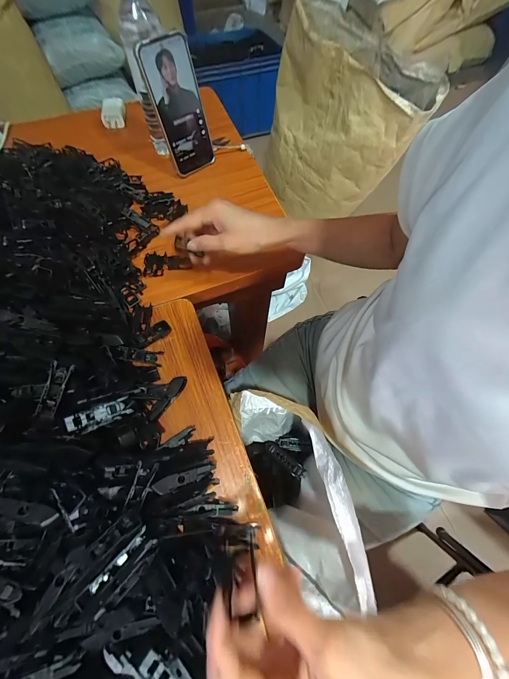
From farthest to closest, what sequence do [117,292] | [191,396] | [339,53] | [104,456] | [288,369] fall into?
1. [339,53]
2. [288,369]
3. [117,292]
4. [191,396]
5. [104,456]

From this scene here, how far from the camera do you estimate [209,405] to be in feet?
1.133

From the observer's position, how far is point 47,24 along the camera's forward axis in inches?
46.12

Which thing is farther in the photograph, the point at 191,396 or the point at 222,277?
the point at 222,277

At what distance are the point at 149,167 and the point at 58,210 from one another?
0.193 metres

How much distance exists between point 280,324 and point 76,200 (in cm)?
75.8

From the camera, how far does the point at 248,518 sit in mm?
304

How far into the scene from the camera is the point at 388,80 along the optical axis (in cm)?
69.1

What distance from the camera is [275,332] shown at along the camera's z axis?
1040 mm

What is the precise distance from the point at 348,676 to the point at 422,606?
0.111 metres

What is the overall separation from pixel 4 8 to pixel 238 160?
3.818ft

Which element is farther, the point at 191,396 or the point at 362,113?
the point at 362,113

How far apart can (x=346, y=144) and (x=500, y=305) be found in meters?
0.716

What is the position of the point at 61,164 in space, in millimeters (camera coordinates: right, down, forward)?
(-322, -292, 456)

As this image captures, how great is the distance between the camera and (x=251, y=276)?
427mm

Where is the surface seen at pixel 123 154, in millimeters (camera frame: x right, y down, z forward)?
(-242, -342, 505)

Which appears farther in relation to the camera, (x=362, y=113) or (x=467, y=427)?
(x=362, y=113)

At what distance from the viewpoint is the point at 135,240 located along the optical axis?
0.429m

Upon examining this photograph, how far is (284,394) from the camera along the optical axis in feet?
1.552

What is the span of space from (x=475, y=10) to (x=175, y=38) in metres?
1.966

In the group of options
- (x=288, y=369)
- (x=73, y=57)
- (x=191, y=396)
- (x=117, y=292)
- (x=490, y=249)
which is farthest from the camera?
(x=73, y=57)

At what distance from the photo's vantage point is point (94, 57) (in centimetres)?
128.7

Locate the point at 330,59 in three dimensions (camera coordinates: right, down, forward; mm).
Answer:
(172, -635, 619)
